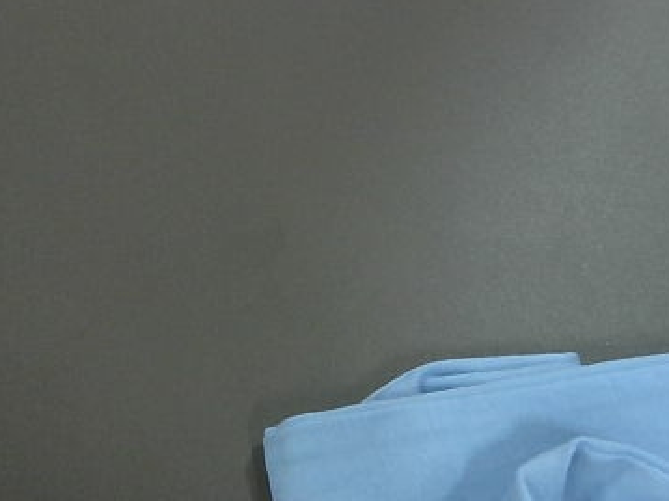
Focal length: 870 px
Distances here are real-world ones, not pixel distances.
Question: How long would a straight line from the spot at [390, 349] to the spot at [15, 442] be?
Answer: 0.098 m

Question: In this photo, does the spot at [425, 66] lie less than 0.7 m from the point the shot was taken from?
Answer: yes

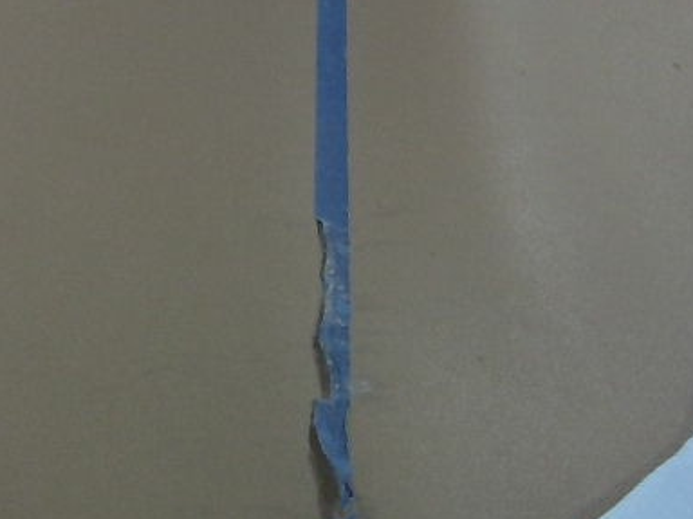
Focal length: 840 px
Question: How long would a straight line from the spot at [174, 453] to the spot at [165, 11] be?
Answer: 0.158 m

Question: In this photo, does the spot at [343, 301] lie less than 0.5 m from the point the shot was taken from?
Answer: yes

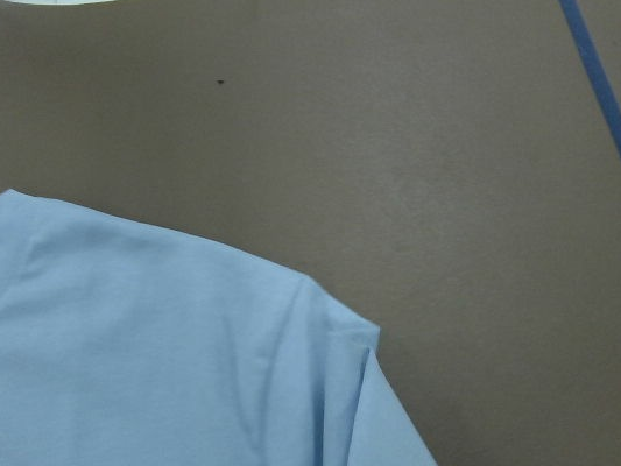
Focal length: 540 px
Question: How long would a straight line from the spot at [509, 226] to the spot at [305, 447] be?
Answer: 0.145 m

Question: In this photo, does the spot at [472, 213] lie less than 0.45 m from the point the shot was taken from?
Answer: yes

